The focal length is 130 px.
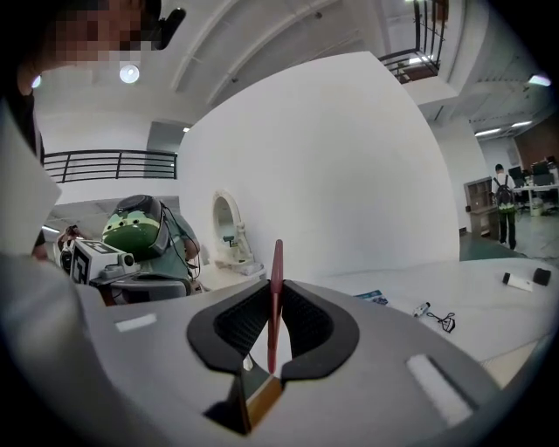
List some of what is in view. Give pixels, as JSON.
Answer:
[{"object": "thin red pen", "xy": [276, 297]}]

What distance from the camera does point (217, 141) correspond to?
140.1 cm

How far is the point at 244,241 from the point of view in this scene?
1.17m

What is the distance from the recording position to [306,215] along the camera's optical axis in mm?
797

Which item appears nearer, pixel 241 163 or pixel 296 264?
pixel 296 264

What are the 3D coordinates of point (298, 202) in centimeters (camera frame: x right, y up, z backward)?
(11.5, 12.1, -82.3)

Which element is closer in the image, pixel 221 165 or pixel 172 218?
pixel 172 218

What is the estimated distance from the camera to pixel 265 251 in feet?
3.46

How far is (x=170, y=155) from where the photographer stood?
115.44 inches

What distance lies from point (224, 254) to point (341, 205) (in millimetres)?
1309

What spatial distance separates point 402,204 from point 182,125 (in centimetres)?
611.8

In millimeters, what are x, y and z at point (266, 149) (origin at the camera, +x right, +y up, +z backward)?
(-101, 552, -931)

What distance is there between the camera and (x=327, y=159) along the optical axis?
0.67 metres

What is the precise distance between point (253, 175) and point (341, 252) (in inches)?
34.16

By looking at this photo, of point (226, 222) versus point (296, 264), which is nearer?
point (296, 264)

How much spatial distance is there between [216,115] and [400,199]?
217.5 cm

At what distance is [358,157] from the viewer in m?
0.57

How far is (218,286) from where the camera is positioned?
2.773 feet
